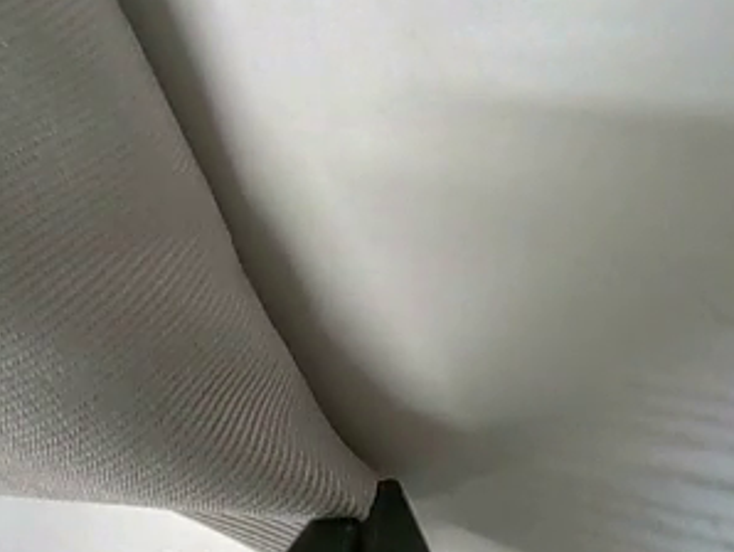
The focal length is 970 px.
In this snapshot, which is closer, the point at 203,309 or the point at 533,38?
the point at 533,38

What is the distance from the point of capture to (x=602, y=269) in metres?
0.098

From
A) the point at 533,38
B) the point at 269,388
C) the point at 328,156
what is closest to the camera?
the point at 533,38

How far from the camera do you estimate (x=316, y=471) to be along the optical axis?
13.6cm

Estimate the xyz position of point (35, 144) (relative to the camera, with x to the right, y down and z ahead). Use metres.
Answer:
(-0.036, -0.014, 0.108)

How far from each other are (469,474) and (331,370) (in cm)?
2.5

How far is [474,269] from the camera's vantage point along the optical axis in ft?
0.350

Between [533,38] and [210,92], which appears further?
[210,92]

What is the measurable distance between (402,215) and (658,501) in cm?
5.0

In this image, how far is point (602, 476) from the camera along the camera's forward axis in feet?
0.396

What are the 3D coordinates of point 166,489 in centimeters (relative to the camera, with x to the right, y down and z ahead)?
(-2.8, 3.0, 13.5)

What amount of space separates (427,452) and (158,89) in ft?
0.198

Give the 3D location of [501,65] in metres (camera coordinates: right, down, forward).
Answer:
(0.012, -0.018, 0.088)

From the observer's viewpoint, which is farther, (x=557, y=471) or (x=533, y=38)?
(x=557, y=471)

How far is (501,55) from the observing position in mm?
87

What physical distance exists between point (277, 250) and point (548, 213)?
3.8cm

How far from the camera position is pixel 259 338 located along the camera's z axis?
5.07 inches

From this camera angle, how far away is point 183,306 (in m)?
0.121

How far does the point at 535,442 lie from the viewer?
0.122 m

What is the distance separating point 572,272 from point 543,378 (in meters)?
0.018

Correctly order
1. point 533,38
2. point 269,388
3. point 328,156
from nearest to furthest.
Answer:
point 533,38
point 328,156
point 269,388

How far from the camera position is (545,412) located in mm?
117
